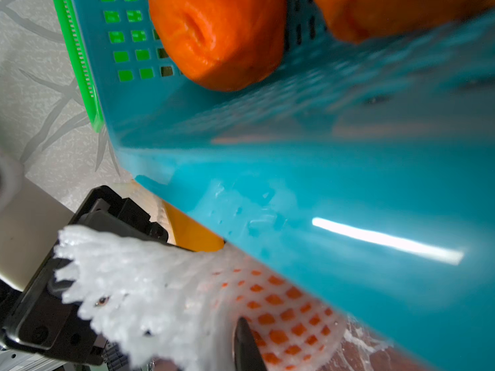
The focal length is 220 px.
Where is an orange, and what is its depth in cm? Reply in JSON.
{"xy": [221, 35], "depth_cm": 10.2}
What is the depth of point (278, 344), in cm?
7.6
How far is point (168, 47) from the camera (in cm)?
11.8
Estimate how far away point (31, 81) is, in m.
0.614
